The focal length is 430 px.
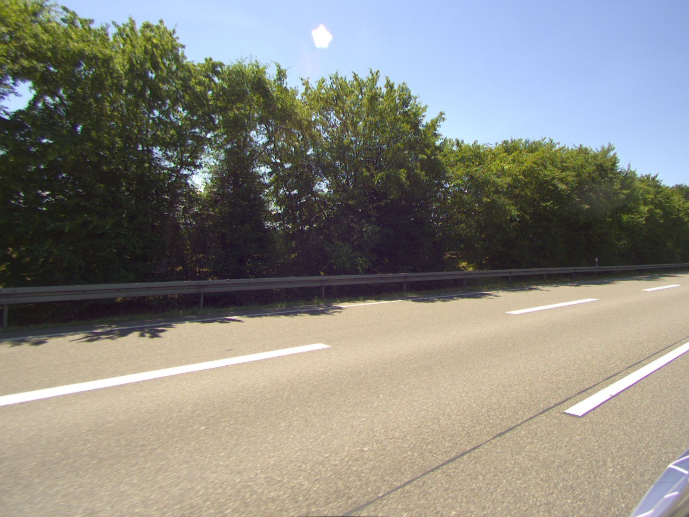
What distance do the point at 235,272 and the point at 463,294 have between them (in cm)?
807

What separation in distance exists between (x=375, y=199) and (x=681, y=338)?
13670mm

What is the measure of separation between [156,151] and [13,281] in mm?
5266

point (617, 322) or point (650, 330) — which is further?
point (617, 322)

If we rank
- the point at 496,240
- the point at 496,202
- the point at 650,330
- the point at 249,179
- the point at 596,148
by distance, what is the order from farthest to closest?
1. the point at 596,148
2. the point at 496,240
3. the point at 496,202
4. the point at 249,179
5. the point at 650,330

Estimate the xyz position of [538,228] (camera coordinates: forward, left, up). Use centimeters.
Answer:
(2892, -1305, 192)

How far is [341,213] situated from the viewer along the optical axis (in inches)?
683

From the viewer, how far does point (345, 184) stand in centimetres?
1574

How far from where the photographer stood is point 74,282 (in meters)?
10.2

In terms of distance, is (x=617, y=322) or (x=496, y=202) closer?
(x=617, y=322)

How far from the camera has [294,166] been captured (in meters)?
16.3

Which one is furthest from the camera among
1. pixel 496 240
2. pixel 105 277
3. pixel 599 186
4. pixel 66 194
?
pixel 599 186

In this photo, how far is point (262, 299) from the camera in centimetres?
1449

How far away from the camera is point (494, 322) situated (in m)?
9.34

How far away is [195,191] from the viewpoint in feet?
47.5

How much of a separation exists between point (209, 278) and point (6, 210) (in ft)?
17.9

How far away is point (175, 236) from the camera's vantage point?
44.2 feet

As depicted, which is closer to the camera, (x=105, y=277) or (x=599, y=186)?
(x=105, y=277)

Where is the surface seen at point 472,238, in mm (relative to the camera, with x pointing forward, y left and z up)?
(22222, -6640, 988)

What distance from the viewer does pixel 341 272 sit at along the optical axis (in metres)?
17.2

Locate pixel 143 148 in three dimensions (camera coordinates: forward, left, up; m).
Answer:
(11.42, 5.42, 2.84)

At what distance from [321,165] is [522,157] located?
46.5ft

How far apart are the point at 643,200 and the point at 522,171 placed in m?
19.1
